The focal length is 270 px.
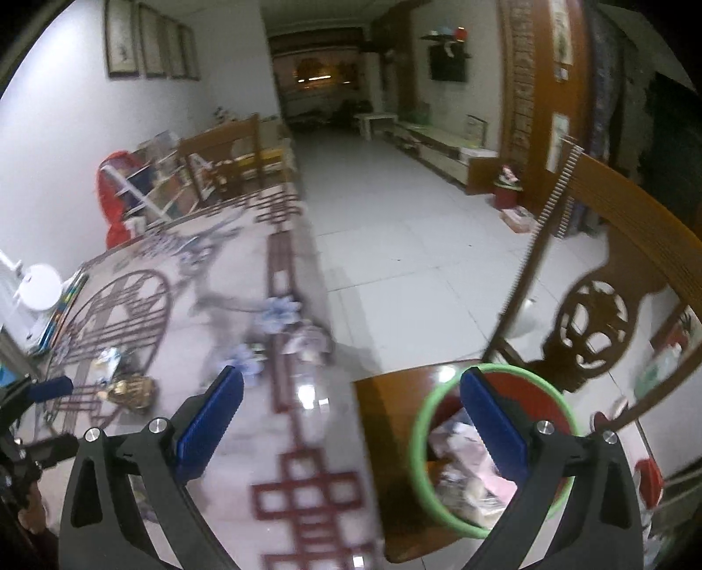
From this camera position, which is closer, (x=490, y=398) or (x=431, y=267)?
(x=490, y=398)

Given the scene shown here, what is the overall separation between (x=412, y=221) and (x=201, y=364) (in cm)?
185.3

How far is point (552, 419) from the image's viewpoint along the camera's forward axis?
285mm

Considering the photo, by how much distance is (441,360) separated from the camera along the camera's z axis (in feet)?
3.577

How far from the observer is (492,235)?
1710mm

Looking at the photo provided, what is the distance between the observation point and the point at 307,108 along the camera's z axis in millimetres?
4318

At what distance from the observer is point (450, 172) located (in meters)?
2.345

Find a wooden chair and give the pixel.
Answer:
(614, 281)

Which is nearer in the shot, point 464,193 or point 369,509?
point 369,509

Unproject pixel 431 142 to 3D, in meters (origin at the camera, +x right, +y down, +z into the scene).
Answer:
(0.871, -1.665, 2.504)

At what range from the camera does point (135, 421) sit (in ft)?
0.771

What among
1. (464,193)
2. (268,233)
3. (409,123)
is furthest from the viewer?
(409,123)

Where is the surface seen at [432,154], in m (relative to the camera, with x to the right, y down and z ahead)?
(0.884, -1.534, 2.570)

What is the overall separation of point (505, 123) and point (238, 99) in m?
3.141

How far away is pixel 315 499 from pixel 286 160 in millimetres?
2074

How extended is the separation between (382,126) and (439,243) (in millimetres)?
3315

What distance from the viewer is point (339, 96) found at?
4225 mm

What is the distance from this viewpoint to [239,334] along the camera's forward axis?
32.8 cm
